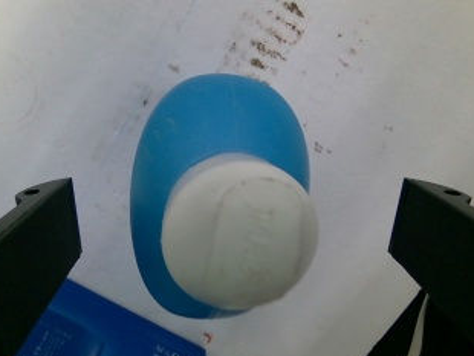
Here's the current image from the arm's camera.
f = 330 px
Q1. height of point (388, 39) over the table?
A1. 0.0 cm.

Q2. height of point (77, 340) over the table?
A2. 5.6 cm.

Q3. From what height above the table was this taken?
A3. 25.3 cm.

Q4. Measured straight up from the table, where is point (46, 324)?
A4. 5.7 cm.

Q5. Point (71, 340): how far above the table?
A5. 5.9 cm.

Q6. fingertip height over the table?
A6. 14.7 cm.

